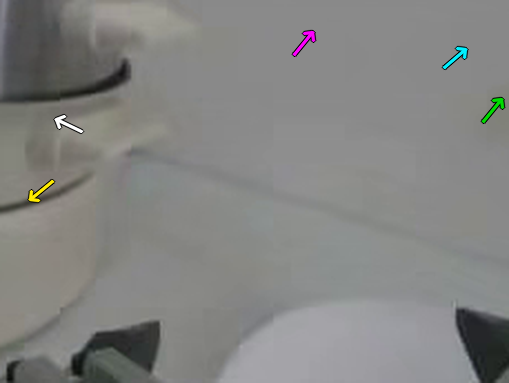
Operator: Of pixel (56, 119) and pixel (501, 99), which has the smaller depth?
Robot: pixel (56, 119)
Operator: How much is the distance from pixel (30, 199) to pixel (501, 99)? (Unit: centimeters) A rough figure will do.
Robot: 44 centimeters
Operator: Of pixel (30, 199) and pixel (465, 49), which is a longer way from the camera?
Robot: pixel (465, 49)
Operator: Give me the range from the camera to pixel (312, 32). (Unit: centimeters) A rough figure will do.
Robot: 68 centimeters
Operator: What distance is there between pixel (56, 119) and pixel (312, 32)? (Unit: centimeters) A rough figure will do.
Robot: 37 centimeters
